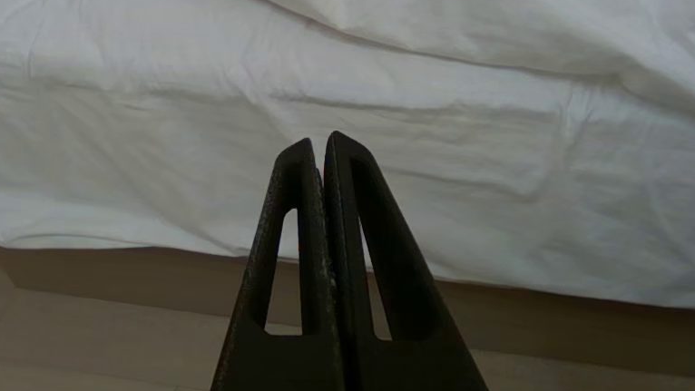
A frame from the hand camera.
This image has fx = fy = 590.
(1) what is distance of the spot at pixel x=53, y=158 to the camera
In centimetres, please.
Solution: roughly 64.7cm
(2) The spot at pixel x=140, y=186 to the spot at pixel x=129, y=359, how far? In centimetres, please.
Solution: roughly 39.8cm
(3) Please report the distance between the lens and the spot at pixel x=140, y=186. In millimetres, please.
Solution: roughly 648mm
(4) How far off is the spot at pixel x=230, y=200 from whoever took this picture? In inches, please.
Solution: roughly 25.3in
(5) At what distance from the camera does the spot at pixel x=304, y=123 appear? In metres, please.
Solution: roughly 0.575m
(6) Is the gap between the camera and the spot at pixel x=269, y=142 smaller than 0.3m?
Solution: no
